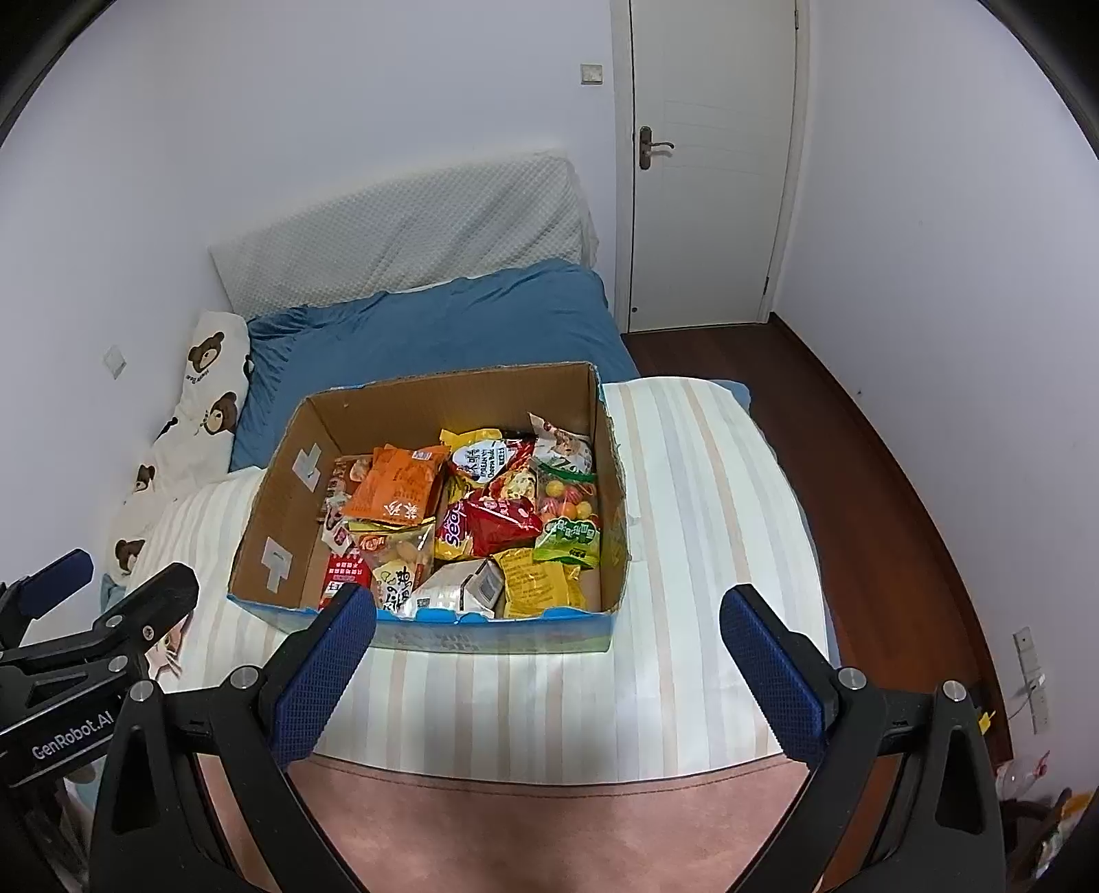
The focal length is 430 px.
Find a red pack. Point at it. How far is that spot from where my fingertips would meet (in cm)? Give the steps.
Where the fingertips would meet: pixel (548, 586), depth ≈ 12.9 cm
Red pack: pixel (494, 526), depth ≈ 36.6 cm
Forward = object depth - fingertip depth = 36.6 - 12.9 = 23.7 cm
Right of the fingertips ≈ -4.5 cm
Down from the fingertips ≈ 1.4 cm
Distance = sqrt(forward^2 + right^2 + down^2) = sqrt(23.7^2 + (-4.5)^2 + 1.4^2) = 24.2 cm
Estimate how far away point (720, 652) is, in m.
0.335
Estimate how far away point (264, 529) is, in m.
0.347
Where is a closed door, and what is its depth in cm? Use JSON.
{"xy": [707, 164], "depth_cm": 110.0}
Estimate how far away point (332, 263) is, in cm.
126.7
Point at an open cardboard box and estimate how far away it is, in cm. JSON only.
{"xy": [274, 508], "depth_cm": 36.6}
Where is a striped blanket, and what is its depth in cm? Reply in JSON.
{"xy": [707, 508], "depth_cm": 41.4}
